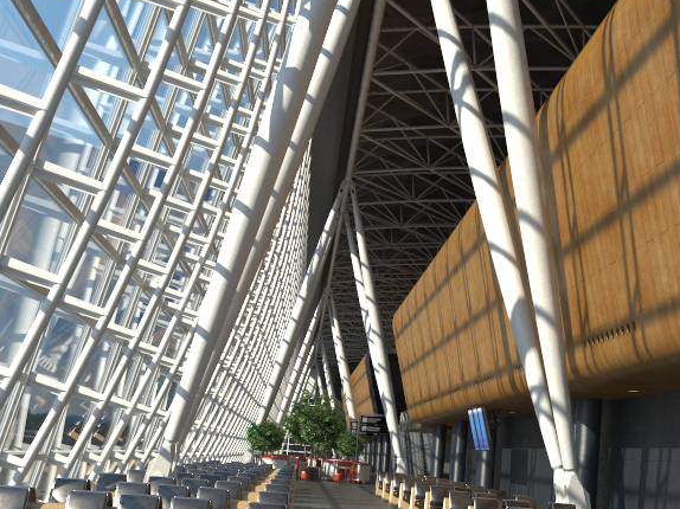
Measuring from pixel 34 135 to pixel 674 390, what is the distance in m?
13.3

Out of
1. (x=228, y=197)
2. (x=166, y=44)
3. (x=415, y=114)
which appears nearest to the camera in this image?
(x=166, y=44)

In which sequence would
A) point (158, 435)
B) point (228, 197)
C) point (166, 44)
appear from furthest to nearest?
1. point (158, 435)
2. point (228, 197)
3. point (166, 44)

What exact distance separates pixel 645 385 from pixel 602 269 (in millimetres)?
2808

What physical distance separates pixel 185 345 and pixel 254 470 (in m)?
5.35

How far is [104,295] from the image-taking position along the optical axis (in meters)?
16.9

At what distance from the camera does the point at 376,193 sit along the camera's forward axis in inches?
2500

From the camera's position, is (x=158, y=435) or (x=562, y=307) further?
(x=158, y=435)

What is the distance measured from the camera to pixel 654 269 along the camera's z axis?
46.9ft

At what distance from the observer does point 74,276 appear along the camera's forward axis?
49.2 ft

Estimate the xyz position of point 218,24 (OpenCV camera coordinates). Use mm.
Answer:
(-2131, -4024, 19458)

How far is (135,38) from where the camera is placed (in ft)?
47.4

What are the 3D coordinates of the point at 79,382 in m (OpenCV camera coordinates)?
(-4.29, 2.13, 17.38)

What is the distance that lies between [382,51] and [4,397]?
3185 cm

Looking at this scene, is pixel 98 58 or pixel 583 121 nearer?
pixel 98 58

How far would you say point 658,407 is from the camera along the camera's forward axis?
764 inches

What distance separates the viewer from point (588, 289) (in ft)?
57.3

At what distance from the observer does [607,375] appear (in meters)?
17.6

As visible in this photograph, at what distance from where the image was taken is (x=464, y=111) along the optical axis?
22435 mm

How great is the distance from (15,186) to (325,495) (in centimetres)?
2681

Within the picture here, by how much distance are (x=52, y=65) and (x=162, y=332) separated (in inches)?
508

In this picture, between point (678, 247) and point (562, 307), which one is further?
point (562, 307)

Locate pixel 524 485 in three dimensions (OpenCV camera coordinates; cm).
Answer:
(545, 683, 3015)
